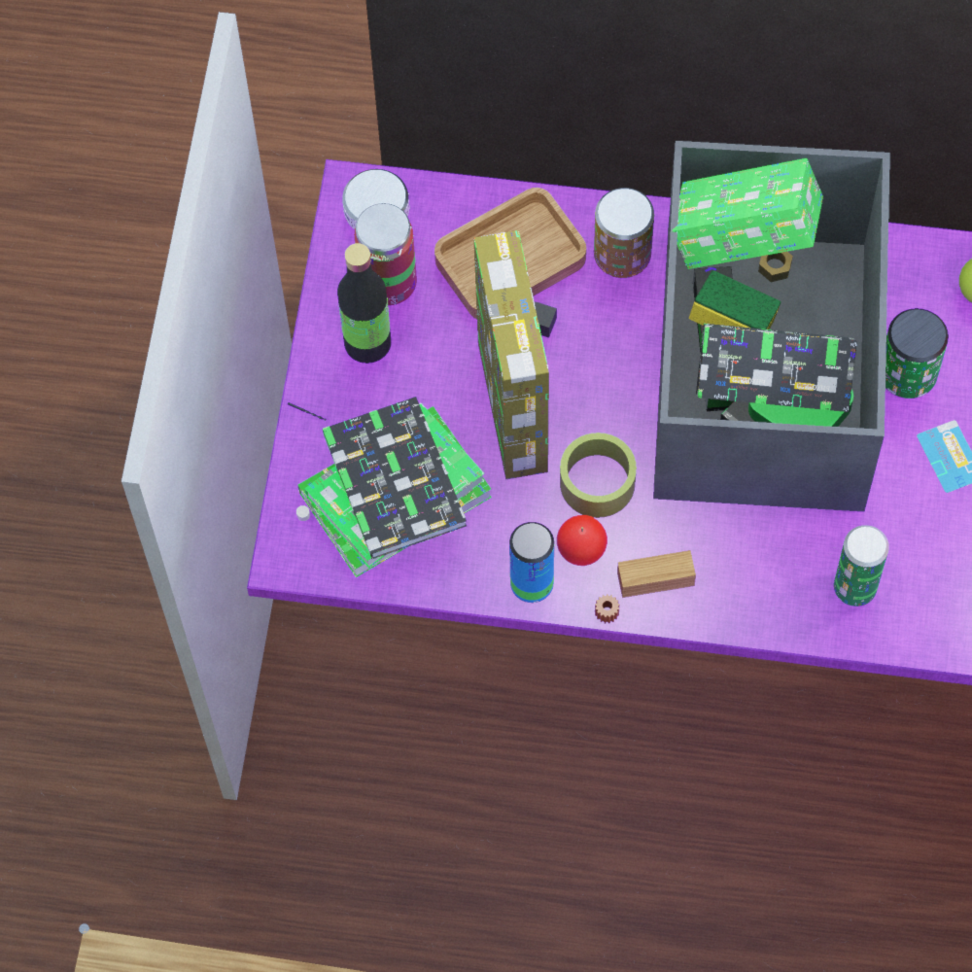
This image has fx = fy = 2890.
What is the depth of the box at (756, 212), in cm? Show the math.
Real size: about 18.1 cm
Endpoints: (673, 228), (821, 200)
Apparent size = sqrt((821 - 673)^2 + (228 - 200)^2) = 151 px
Distance = focal length * real size / apparent size = 2890 * 18.1 / 151 = 346.4 cm
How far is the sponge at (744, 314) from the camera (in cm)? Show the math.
Real size: about 9.7 cm
Endpoints: (698, 293), (770, 326)
Apparent size = sqrt((770 - 698)^2 + (326 - 293)^2) = 79 px
Distance = focal length * real size / apparent size = 2890 * 9.7 / 79 = 354.8 cm
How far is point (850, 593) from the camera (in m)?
3.456
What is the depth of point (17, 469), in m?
4.522
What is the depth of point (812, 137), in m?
4.207
